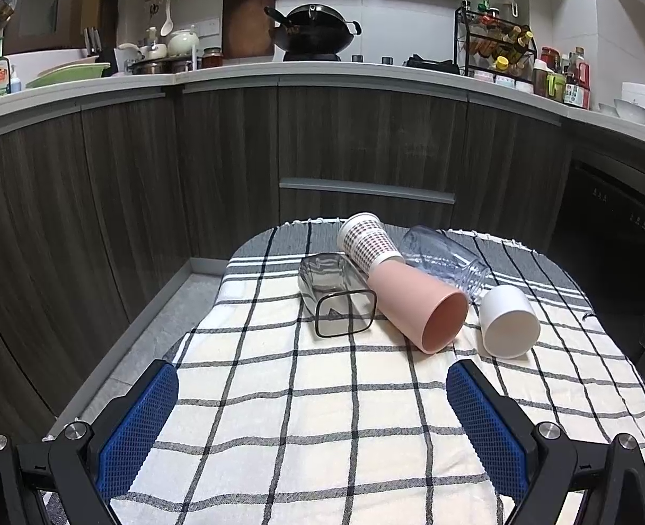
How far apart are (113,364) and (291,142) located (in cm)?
91.0

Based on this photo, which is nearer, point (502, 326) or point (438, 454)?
point (438, 454)

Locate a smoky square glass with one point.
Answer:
(334, 293)

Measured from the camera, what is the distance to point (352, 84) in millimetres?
888

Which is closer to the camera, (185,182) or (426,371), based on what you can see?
(426,371)

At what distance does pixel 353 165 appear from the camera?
102.3 centimetres

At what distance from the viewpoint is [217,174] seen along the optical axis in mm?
1093

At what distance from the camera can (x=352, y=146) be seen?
991mm

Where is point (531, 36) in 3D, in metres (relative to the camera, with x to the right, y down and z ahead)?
(0.896, -0.959, 0.910)

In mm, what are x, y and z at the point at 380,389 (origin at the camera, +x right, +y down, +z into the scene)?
(55, 120, 287)

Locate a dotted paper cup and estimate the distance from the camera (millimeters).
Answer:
(365, 239), 447 millimeters

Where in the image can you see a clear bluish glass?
[446,259]

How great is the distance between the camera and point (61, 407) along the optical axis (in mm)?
569

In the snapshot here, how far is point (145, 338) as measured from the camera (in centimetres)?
97.8

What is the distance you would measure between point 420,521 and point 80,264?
0.860 m

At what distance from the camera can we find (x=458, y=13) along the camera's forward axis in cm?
106.8

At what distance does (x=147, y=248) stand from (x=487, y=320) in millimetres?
1004

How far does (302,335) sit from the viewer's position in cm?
35.0

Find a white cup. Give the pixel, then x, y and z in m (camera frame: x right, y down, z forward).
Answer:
(509, 320), at (0.198, 0.060, 0.300)

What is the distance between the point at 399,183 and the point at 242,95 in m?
0.594

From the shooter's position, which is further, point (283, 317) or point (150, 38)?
point (150, 38)

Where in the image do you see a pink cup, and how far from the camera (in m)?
(416, 305), 0.312 m

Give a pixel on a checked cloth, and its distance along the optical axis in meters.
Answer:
(316, 440), 0.236 meters
